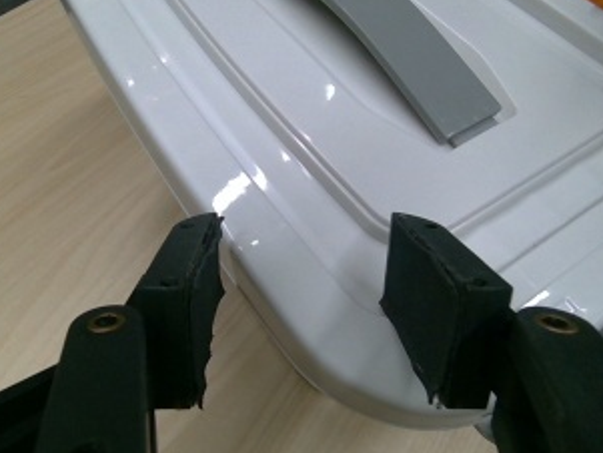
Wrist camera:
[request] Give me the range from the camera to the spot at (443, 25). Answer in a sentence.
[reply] Relative to the camera, the spot at (443, 25) sits at a depth of 16.4 cm.
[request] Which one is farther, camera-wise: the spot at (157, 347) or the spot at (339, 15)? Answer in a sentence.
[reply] Checking the spot at (157, 347) against the spot at (339, 15), the farther from the camera turns out to be the spot at (339, 15).
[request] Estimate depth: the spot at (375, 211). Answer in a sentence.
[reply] In this image, the depth of the spot at (375, 211) is roughly 10.4 cm.
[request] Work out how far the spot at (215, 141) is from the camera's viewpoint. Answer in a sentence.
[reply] In camera coordinates, the spot at (215, 141) has a depth of 11.3 cm.
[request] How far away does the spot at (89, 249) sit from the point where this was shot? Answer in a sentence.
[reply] The depth of the spot at (89, 249) is 25.0 cm.
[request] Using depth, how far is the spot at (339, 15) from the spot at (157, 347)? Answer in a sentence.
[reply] The vector from the spot at (339, 15) to the spot at (157, 347) has a length of 12.4 cm.
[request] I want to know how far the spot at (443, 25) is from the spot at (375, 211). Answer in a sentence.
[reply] Measured in 3D, the distance from the spot at (443, 25) to the spot at (375, 211) is 9.9 cm.
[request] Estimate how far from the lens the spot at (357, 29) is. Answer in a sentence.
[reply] The estimated depth of the spot at (357, 29) from the camera is 13.8 cm.
